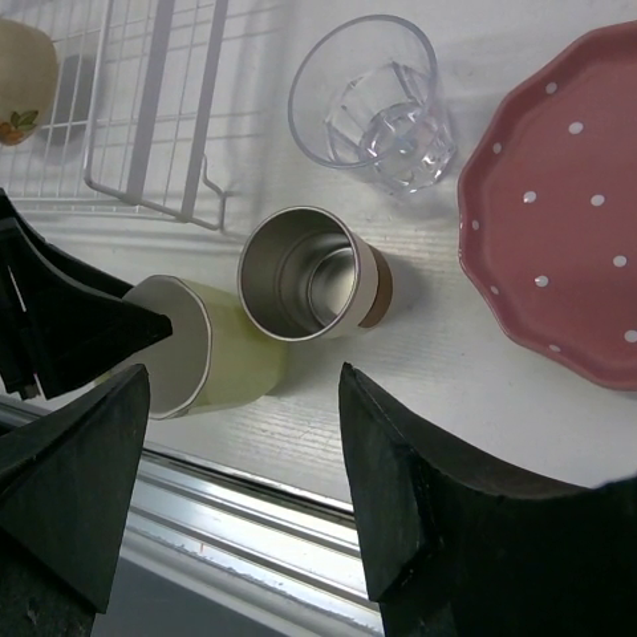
Q1. Along the approach direction, how far is the pink white-dotted plate seen at (583, 199) past the fingertips, in cm?
A1. 15.4 cm.

Q2. Does the end effector need a leftward or rightward shift to align with the pink white-dotted plate seen at (583, 199)?
A2. Right.

